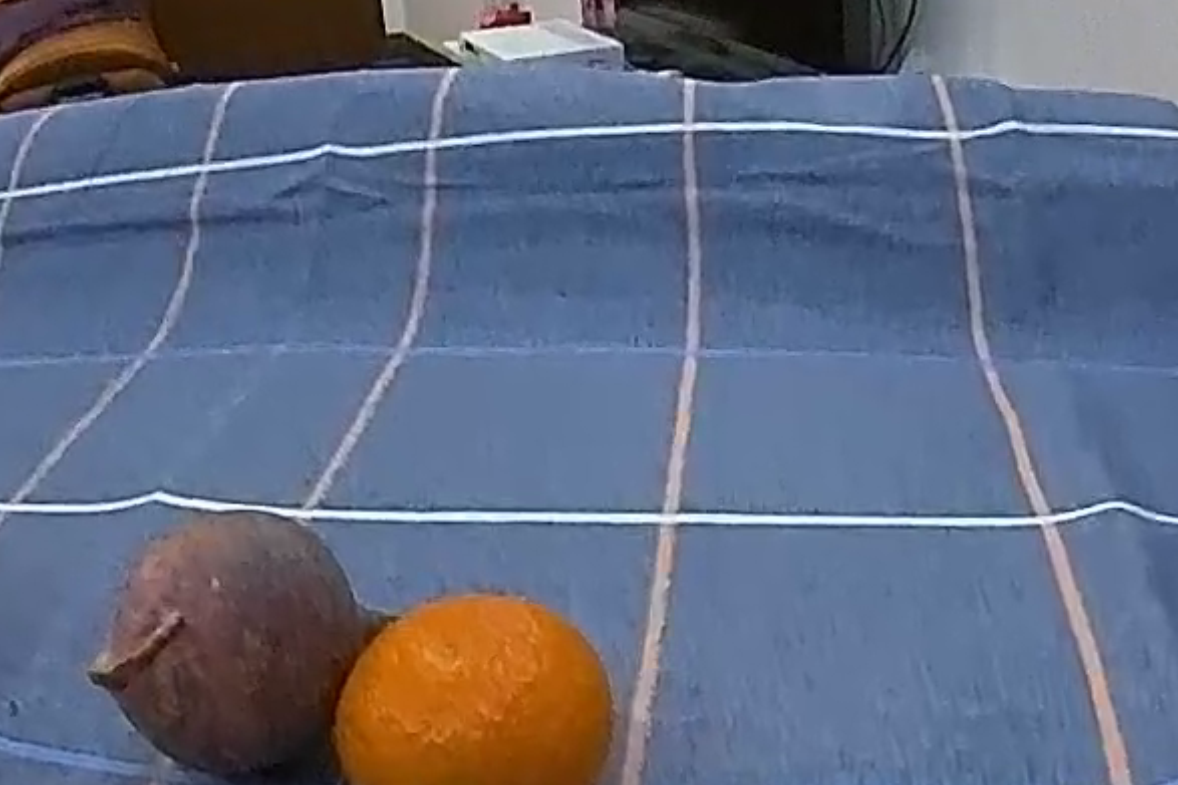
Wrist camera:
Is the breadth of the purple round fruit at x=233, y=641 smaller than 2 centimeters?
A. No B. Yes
A. No
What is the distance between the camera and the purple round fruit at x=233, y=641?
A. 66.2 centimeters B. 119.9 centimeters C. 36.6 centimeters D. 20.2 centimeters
D. 20.2 centimeters
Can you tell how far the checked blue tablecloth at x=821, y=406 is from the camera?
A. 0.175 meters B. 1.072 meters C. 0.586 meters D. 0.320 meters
D. 0.320 meters
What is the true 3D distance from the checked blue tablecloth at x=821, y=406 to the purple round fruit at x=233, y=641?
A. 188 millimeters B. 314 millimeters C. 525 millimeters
A. 188 millimeters
